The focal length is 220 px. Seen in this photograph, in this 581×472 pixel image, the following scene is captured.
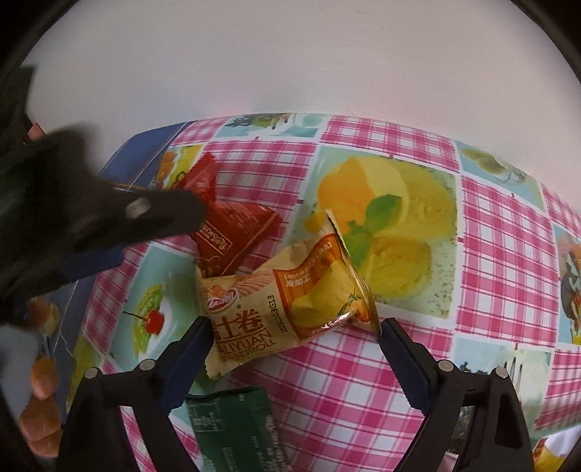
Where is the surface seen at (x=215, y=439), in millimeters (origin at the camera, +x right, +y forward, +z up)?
(-41, 80, -94)

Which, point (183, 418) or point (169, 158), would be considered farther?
point (169, 158)

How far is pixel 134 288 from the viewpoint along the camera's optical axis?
15.9cm

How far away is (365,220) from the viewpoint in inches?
5.57

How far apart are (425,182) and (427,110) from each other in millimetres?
81

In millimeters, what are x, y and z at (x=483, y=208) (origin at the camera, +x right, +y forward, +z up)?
(147, 124, 37)

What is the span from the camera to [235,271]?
145 mm

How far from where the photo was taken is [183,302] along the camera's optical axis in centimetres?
14.5

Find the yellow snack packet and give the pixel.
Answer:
[286,297]

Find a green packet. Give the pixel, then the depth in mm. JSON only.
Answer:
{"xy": [232, 428], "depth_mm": 83}

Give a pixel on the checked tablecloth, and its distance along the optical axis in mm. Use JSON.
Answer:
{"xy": [363, 399], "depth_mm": 100}

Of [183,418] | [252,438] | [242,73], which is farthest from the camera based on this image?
[242,73]

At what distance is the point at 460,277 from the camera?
0.114 m

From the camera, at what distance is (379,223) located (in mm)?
139

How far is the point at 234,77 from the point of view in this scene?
185mm

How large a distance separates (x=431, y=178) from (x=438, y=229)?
4.5 cm

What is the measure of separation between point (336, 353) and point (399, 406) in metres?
0.051

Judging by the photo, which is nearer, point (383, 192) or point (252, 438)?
point (252, 438)

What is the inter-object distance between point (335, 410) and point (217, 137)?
0.266 meters

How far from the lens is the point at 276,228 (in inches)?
6.07
